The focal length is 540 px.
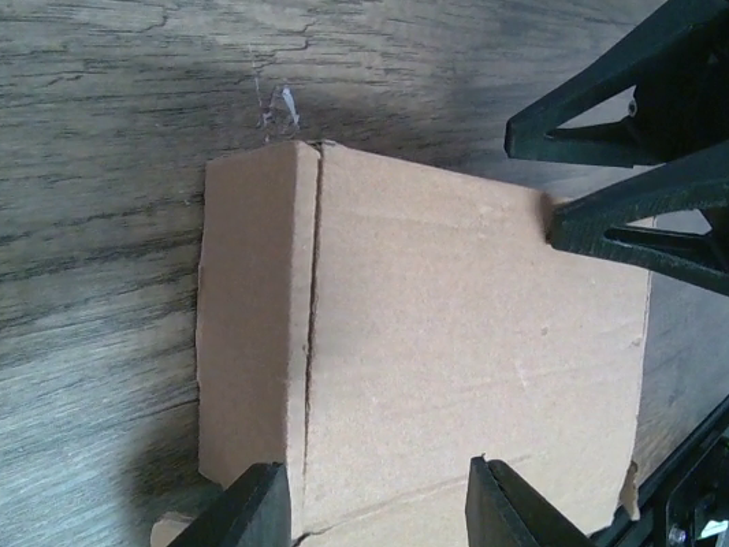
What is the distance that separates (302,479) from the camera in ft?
0.397

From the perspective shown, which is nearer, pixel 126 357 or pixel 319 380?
pixel 319 380

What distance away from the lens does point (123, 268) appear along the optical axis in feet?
0.468

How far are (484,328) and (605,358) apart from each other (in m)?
0.078

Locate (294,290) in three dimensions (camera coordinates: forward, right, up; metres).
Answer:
(0.117, -0.015, -0.004)

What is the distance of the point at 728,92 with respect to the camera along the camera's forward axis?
0.608 ft

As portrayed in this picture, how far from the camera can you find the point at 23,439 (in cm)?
13.0

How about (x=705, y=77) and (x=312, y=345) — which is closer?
(x=312, y=345)

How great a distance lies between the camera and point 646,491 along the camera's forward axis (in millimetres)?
373

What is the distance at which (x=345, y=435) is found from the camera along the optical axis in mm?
127

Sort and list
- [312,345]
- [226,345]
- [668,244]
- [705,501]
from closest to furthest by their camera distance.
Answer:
[312,345], [226,345], [668,244], [705,501]

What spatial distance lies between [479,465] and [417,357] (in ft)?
0.184

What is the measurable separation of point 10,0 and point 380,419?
130 millimetres

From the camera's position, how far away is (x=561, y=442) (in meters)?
0.191

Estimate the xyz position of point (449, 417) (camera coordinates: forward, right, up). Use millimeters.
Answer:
(151, 24, -41)

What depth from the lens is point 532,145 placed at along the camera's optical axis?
7.84 inches

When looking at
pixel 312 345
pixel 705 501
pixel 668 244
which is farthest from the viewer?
pixel 705 501

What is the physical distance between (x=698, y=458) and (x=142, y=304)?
440mm

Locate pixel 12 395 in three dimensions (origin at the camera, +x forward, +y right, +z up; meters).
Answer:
(0.128, -0.084, -0.029)

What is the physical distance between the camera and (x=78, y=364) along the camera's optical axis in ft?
0.449

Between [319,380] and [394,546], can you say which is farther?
[394,546]

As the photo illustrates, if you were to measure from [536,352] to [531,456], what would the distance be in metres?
0.037

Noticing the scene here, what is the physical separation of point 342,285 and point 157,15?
0.292ft
